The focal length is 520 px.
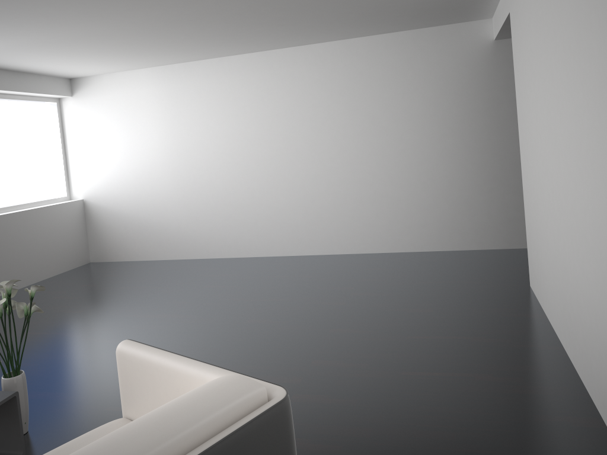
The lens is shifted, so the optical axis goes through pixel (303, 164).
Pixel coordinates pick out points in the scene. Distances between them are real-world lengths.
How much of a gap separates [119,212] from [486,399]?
5526 mm

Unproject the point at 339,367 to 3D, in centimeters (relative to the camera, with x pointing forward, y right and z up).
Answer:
(312, 21, -121)

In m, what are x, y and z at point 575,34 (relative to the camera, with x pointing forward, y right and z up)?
(2.27, 1.19, 0.57)

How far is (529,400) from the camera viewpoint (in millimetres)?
2552

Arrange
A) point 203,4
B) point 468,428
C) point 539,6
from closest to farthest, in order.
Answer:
point 468,428
point 539,6
point 203,4

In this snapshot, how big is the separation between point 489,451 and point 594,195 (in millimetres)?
1157

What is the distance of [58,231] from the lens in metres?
6.59

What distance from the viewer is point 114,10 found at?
4.00 metres

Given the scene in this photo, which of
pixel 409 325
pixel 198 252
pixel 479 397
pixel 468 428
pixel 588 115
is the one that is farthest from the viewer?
pixel 198 252

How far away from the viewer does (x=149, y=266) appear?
648cm

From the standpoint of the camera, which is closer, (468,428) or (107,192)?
(468,428)

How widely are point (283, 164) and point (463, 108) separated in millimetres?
2165

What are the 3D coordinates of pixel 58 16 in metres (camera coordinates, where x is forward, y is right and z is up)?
(4.04, -1.89, 1.15)

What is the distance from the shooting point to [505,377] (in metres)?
2.81

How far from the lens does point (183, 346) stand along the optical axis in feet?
12.1

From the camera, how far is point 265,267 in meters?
5.88

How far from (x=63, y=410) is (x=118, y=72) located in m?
4.82

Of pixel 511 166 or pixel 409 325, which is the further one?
pixel 511 166

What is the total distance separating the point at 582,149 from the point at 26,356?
384cm

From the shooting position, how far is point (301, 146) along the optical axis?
245 inches

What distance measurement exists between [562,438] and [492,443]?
0.30m

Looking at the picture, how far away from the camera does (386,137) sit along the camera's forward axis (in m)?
5.96

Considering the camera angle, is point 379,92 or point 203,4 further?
point 379,92
